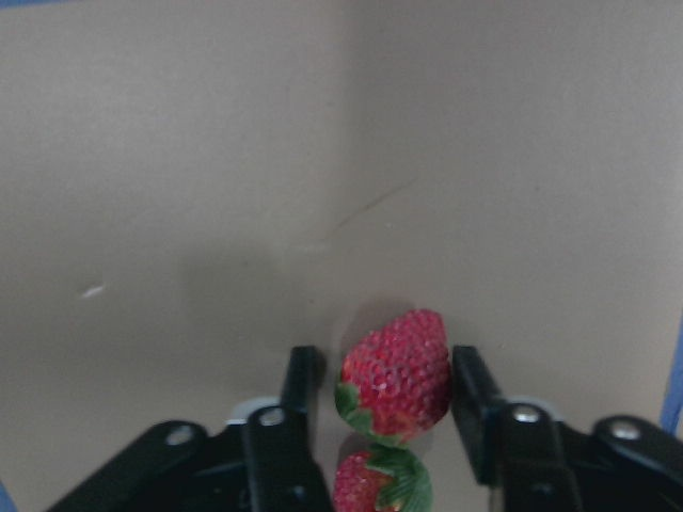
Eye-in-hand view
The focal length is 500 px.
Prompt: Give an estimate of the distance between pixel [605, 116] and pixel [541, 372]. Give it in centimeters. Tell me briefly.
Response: Taking depth into account, pixel [605, 116] and pixel [541, 372] are 8.6 cm apart.

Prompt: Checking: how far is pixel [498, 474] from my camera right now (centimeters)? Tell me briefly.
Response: Seen from the camera, pixel [498, 474] lies at a depth of 8.4 cm.

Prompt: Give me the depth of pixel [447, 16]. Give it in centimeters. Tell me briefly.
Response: From the viewpoint of this photo, pixel [447, 16] is 12.1 cm away.

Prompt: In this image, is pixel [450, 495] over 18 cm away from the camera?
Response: No.

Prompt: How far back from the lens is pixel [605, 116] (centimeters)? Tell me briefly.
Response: In this image, the depth of pixel [605, 116] is roughly 13.8 cm.

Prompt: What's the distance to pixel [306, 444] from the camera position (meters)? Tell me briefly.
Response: The z-distance from the camera to pixel [306, 444] is 0.101 m.

